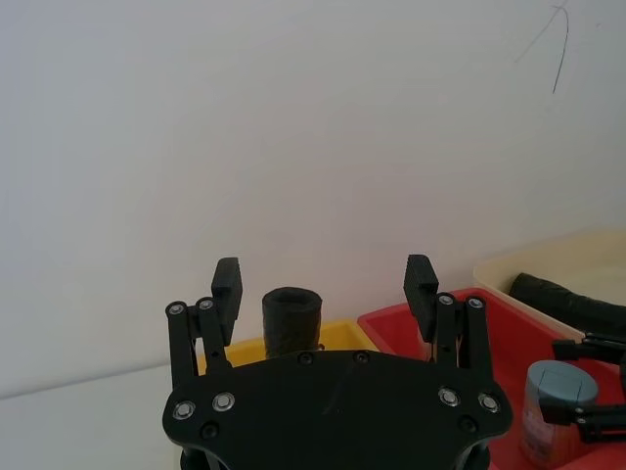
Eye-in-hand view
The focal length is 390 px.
[request] the depth at point (x=412, y=423)?
[reply] about 3.9 inches
[request] Length of the straight line joining point (x=384, y=263) and point (x=447, y=118)?
[reply] about 8.5 inches
[request] Distance of point (x=29, y=252) from the lens?
[reply] about 15.6 inches
[request] Looking at this photo, what's the depth of point (x=384, y=263)?
[reply] about 21.6 inches
